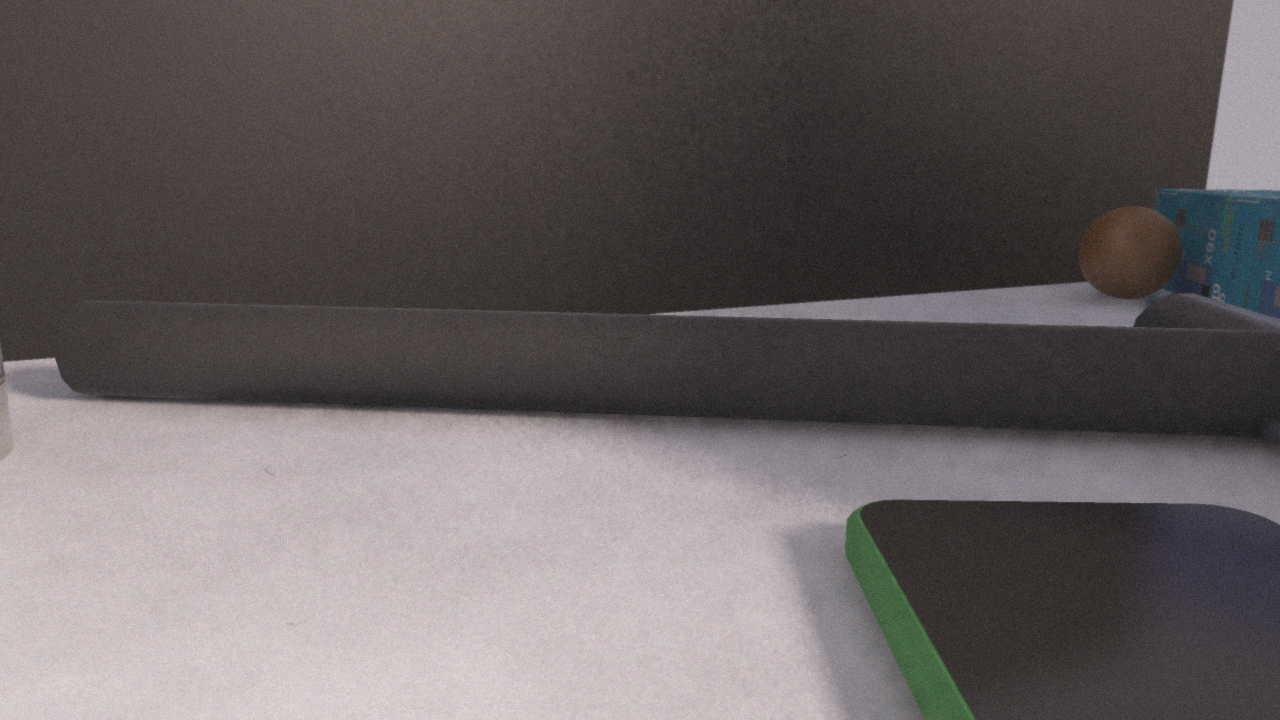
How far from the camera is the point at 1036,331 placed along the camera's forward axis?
210 mm

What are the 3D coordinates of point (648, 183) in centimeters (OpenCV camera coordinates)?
(0.4, -9.2, 47.0)

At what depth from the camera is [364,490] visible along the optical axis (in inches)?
6.92

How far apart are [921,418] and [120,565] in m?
0.17

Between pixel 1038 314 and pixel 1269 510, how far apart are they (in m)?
0.22

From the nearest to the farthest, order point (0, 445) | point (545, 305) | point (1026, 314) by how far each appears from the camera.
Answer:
point (0, 445) → point (1026, 314) → point (545, 305)

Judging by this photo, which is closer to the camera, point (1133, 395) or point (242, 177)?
point (1133, 395)

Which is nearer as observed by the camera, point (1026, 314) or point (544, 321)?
point (544, 321)

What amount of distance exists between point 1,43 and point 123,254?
3.43 inches

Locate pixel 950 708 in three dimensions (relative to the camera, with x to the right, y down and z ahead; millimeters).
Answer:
(33, 37, 96)

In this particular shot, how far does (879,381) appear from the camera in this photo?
20.7 centimetres

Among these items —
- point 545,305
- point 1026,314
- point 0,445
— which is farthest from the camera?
point 545,305

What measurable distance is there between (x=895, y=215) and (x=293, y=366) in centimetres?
41.2

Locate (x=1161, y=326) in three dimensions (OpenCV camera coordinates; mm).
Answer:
(144, -9, 249)

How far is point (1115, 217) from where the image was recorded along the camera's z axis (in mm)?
412

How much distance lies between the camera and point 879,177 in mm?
533

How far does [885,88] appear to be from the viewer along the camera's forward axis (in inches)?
20.55

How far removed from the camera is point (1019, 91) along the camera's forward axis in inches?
22.30

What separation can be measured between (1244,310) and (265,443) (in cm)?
24.4

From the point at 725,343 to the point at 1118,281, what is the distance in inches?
11.08

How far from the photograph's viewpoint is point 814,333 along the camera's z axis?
0.21m

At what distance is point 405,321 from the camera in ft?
0.73
